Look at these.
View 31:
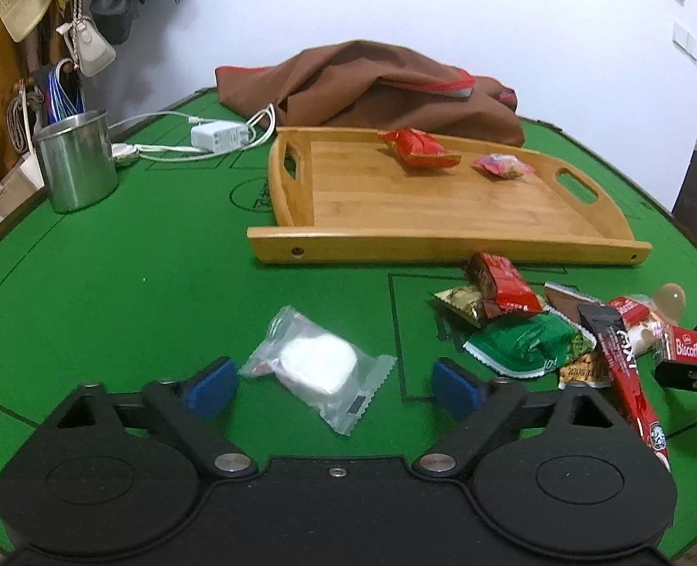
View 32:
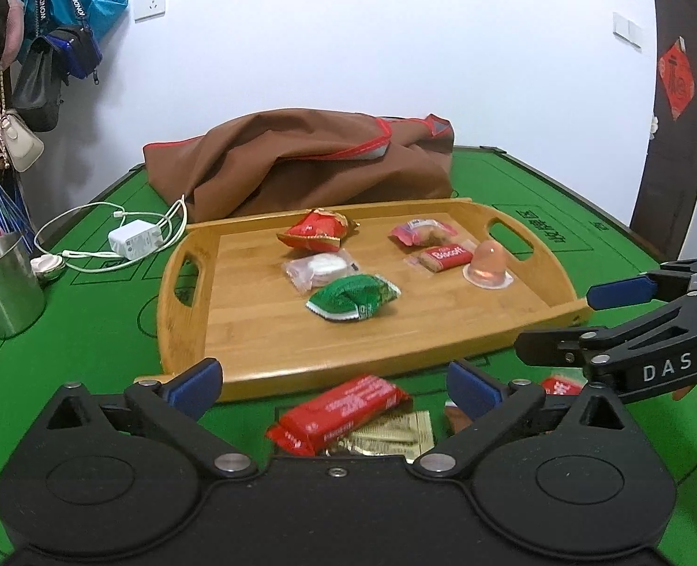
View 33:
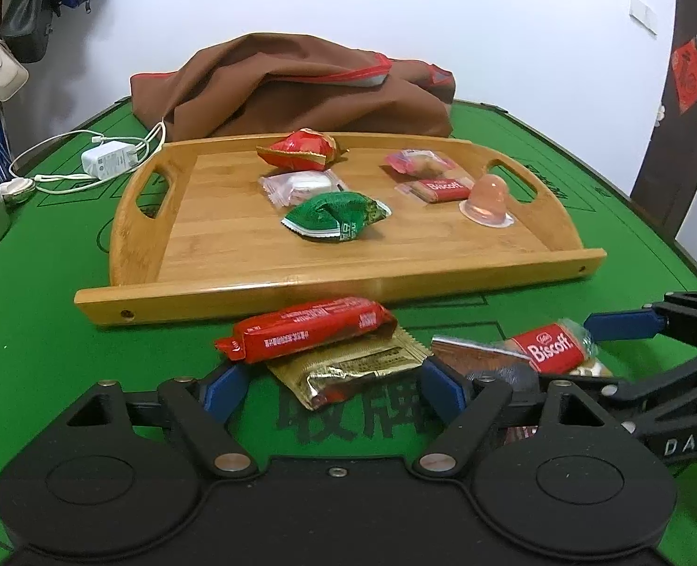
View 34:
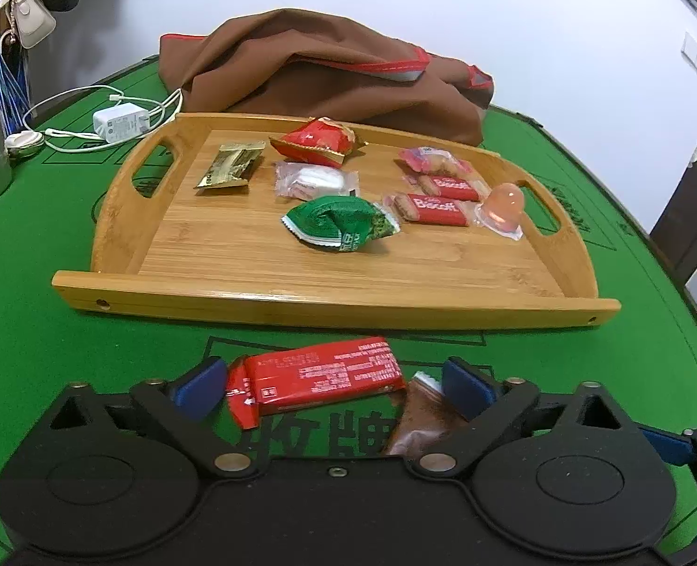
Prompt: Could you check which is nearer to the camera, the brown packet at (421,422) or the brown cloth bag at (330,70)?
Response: The brown packet is nearer.

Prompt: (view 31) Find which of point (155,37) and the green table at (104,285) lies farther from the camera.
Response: Point (155,37) is the farther one.

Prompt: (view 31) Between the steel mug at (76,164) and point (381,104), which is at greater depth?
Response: Point (381,104).

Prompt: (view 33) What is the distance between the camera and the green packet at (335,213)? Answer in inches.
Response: I'd say 8.8 inches.

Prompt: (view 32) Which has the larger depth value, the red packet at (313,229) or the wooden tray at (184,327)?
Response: It's the red packet.

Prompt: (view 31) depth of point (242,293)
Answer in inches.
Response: Approximately 8.1 inches.

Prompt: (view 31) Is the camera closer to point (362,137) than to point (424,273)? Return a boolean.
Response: false

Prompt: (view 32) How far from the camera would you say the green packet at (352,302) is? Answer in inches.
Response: I'd estimate 10.3 inches.

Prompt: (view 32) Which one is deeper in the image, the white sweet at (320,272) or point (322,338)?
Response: the white sweet at (320,272)

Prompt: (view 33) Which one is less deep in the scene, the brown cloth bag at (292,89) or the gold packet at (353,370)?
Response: The gold packet is nearer the lens.

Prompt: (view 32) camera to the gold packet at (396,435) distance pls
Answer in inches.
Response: Estimated at 7.3 inches.

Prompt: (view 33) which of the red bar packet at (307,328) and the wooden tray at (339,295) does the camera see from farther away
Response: It would be the wooden tray.

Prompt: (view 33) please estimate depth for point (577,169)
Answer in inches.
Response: Estimated at 20.2 inches.

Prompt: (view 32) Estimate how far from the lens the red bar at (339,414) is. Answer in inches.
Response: I'd estimate 7.0 inches.

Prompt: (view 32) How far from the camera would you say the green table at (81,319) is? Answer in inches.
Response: 10.9 inches or so.

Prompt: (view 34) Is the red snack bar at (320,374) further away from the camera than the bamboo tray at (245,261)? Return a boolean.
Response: false

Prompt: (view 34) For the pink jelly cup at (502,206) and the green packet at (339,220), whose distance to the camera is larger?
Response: The more distant is the pink jelly cup.

